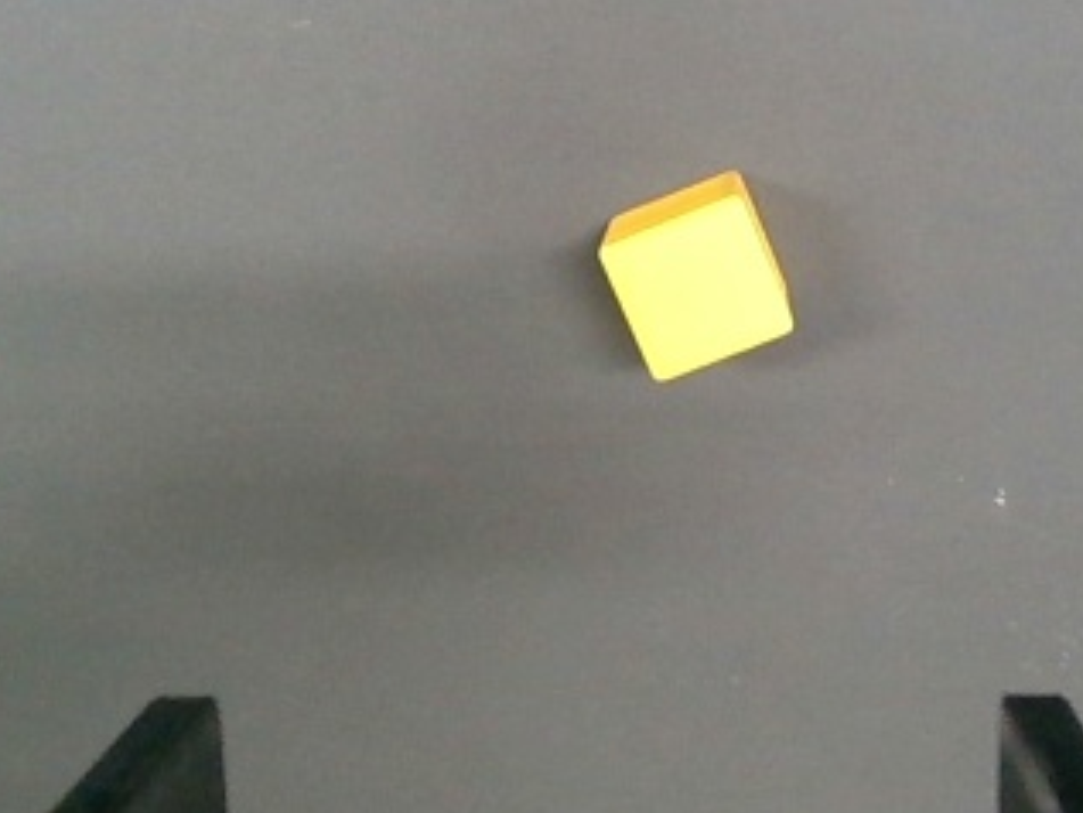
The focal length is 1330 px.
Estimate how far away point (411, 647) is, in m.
0.524
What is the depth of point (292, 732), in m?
0.535
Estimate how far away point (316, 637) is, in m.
0.525
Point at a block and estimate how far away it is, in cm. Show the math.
Location: (698, 281)
Edges: (620, 308), (772, 247)
Size in the image = √((772 - 620)² + (308 - 247)²) = 164 px
True size ≈ 5.3 cm
Depth = focal length × true size / size in the image = 1330 × 5.3 / 164 = 43.0 cm
